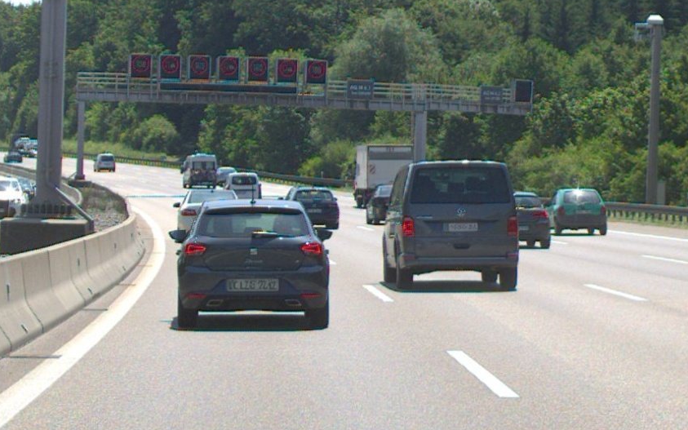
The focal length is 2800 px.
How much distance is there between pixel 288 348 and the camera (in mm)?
26571

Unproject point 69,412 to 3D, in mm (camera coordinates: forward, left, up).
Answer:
(18913, 1859, -1330)

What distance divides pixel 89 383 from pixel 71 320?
27.2 ft

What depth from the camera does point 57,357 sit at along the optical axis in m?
25.0

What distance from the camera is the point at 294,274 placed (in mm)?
29236

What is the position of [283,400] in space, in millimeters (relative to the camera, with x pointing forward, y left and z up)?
(20036, 434, -1319)

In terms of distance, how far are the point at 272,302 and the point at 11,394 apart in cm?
878

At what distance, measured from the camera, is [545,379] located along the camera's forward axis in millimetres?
22267

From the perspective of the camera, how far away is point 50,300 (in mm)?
29139

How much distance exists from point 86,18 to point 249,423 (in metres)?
29.9

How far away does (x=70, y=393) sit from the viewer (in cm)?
2077

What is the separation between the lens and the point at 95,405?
64.5 feet

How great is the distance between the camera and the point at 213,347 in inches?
1047

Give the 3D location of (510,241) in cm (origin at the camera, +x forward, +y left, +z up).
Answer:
(4111, -244, -40)

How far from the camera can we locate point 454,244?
135 ft

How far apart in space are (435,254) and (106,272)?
5261 mm
